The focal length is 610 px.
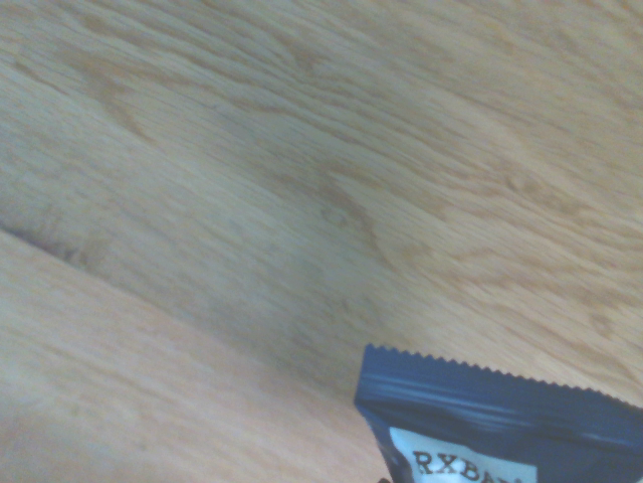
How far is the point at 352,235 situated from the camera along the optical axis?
0.670 feet

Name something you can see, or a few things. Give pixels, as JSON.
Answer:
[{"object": "protein bar", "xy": [502, 422]}]

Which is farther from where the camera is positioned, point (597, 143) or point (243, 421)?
point (243, 421)

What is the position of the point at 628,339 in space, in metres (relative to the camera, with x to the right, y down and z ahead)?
(0.104, 0.035, 0.210)

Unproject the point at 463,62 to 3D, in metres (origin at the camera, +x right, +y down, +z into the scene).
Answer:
(0.044, -0.054, 0.191)

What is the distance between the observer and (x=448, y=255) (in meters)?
0.205

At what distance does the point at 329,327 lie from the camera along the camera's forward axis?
0.692ft

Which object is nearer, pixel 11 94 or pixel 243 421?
pixel 11 94

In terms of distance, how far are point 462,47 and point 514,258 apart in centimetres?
7.0

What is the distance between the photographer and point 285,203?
20.2 centimetres

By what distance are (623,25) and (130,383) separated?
20.1cm

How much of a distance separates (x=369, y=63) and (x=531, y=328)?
10.4 cm

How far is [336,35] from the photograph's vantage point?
192 mm

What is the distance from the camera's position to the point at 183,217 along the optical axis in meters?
0.204

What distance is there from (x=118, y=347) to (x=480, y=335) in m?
0.126

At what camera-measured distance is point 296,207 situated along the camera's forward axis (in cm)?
20.3

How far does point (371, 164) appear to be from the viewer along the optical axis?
0.199 meters
